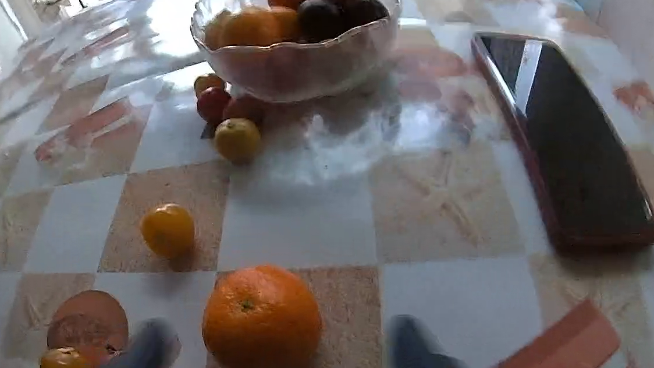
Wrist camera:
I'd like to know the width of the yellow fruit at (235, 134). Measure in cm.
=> 2.2 cm
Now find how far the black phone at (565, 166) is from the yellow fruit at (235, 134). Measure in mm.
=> 161 mm
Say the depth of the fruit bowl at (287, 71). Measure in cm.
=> 16.6 cm
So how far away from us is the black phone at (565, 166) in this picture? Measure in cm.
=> 12.7 cm
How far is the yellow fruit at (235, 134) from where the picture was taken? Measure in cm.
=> 16.2 cm
